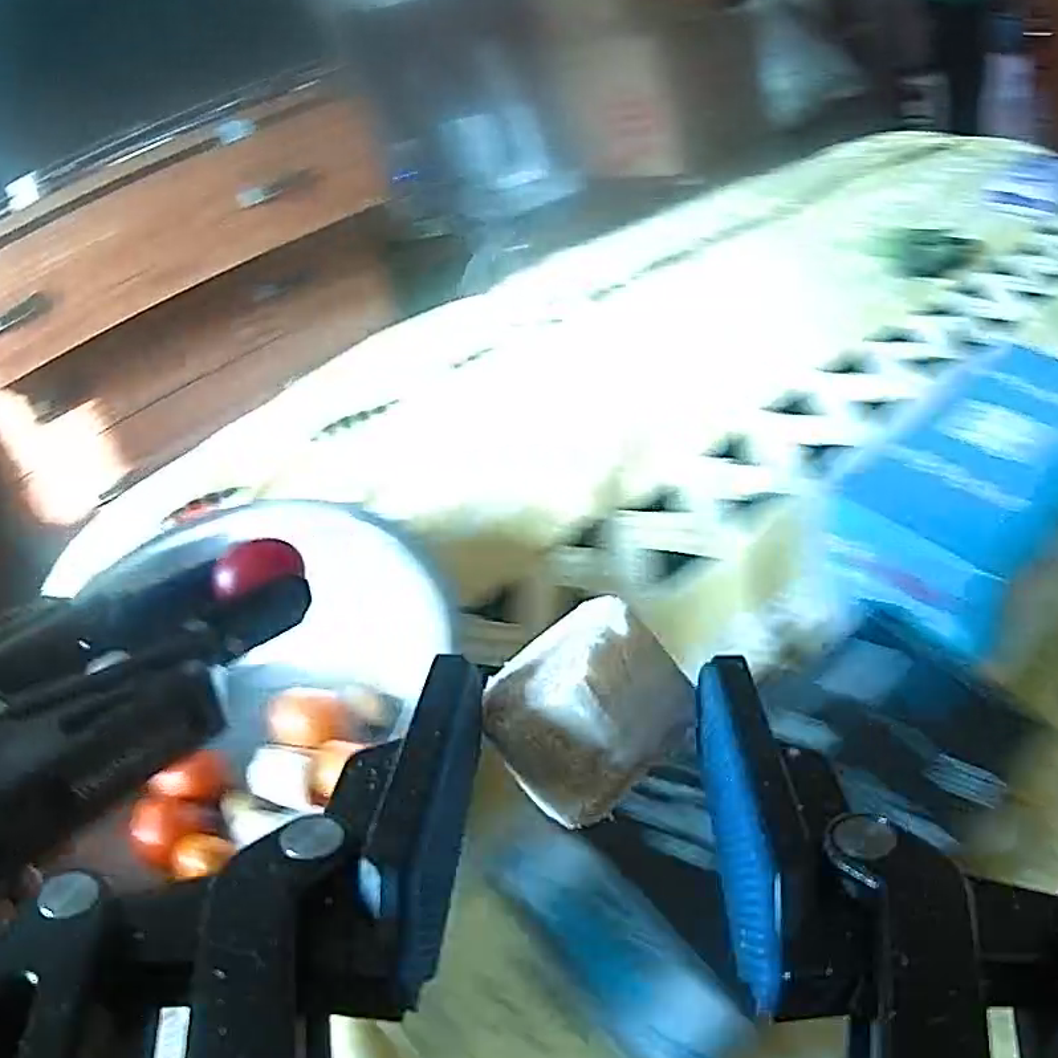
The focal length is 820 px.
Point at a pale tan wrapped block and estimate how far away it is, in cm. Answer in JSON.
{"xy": [590, 721], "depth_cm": 11.3}
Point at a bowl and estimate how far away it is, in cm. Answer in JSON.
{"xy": [405, 576], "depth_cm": 41.7}
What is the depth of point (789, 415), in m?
0.607
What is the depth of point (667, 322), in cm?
76.9
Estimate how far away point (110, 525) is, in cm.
66.1
